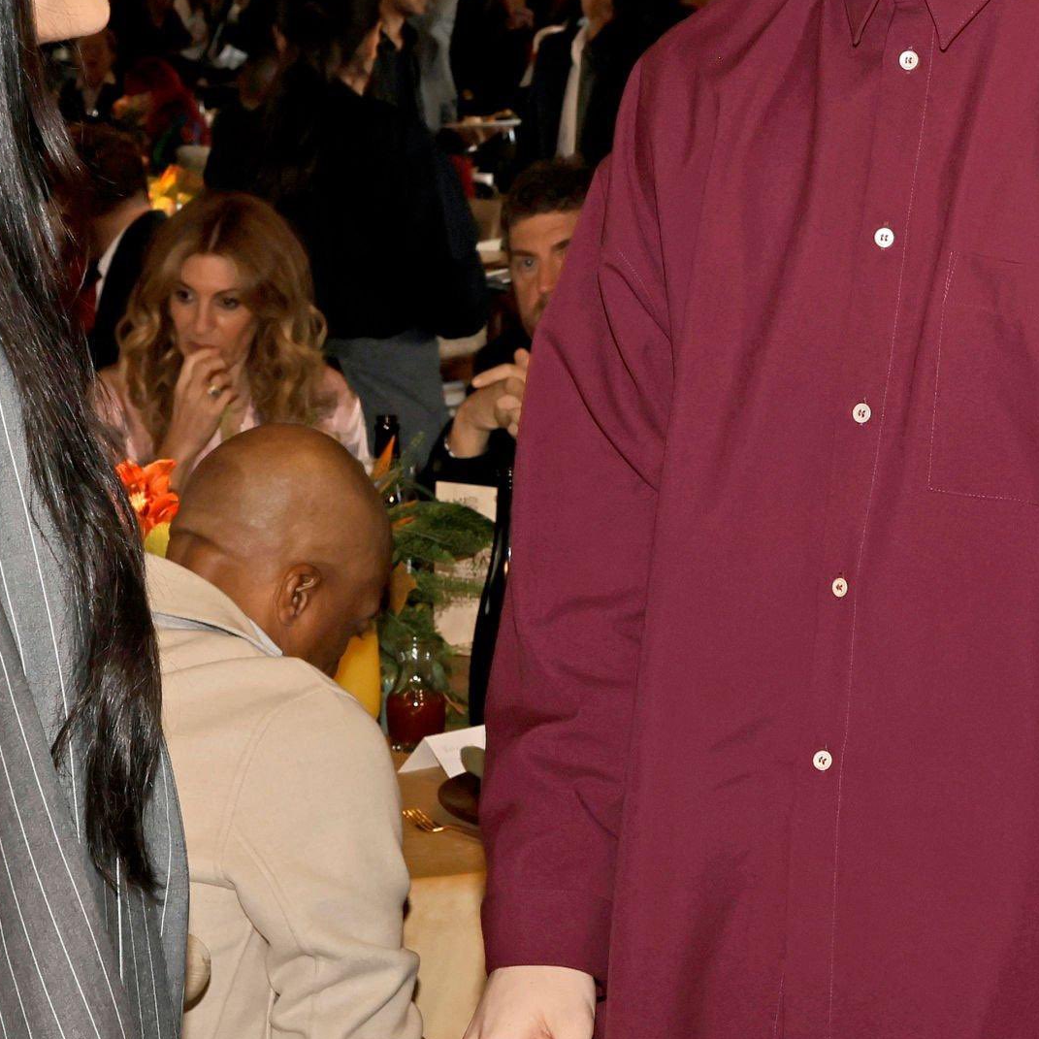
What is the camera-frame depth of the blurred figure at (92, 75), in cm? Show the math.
Opposite edges: (88, 35), (89, 121)
True size across the line of sight ≈ 29.9 cm
Size in the image = √((89 − 88)² + (121 − 35)²) = 86 px
Focal length ≈ 2080 px
Distance = focal length × true size / size in the image = 2080 × 29.9 / 86 = 723.2 cm
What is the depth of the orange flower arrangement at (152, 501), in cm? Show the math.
Opposite edges: (149, 462), (160, 556)
True size across the line of sight ≈ 10.7 cm
Size in the image = √((160 − 149)² + (556 − 462)²) = 95 px
Distance = focal length × true size / size in the image = 2080 × 10.7 / 95 = 234.3 cm
